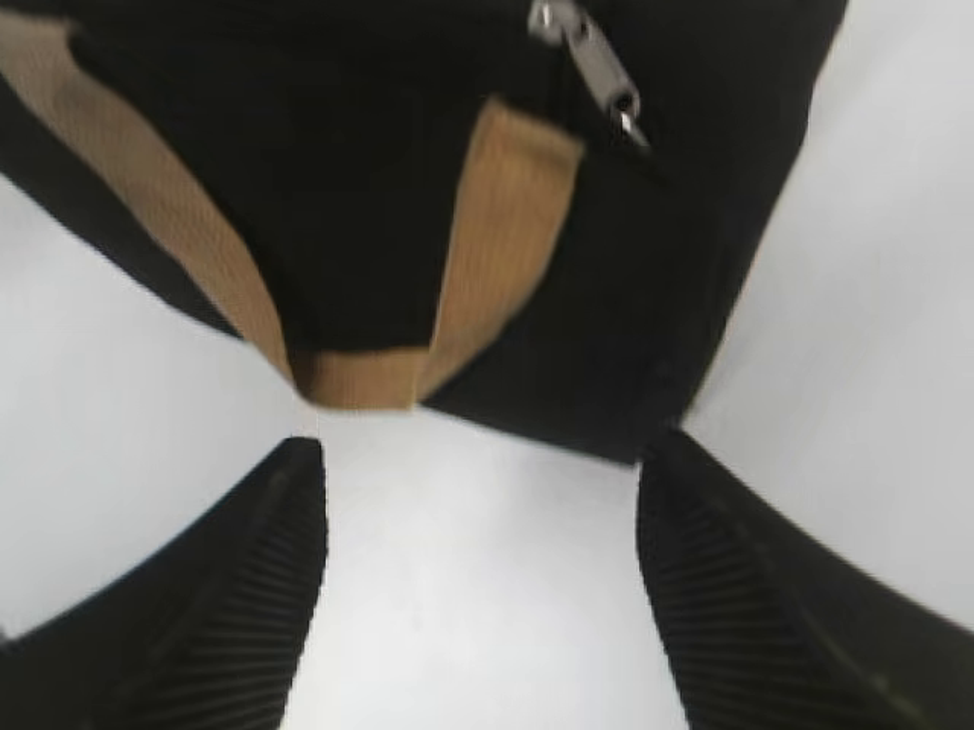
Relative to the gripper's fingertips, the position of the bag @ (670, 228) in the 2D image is higher.
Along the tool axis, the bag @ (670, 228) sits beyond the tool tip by 15 cm.
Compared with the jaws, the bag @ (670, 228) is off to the right.
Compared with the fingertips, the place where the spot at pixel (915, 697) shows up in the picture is lower.
